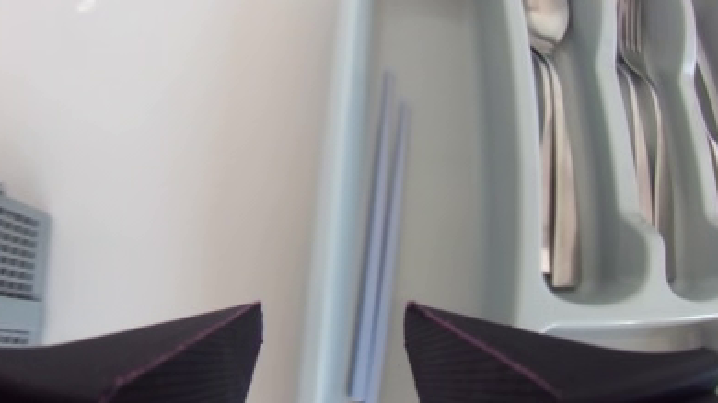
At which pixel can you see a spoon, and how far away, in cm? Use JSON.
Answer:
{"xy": [549, 113], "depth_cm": 22.1}

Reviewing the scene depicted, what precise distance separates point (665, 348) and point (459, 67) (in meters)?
0.200

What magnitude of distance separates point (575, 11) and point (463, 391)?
0.802ft

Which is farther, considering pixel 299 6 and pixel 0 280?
pixel 299 6

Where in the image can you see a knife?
(715, 133)

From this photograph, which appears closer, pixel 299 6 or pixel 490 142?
pixel 490 142

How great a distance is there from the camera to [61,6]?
0.301m

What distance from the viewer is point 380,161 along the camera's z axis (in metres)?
0.222

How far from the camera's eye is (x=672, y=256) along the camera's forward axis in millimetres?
191

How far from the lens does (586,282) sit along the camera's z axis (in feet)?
0.633

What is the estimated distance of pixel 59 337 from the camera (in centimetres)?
21.0

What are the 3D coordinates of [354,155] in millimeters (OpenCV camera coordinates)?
(-2, -21, 191)

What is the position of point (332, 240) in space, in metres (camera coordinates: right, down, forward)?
(-0.011, 0.015, 0.166)

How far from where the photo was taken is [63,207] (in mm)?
236

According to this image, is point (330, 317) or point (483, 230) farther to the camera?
point (483, 230)

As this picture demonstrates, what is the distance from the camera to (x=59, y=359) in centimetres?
4.8

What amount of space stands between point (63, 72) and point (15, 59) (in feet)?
0.319

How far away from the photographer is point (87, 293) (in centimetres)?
21.7
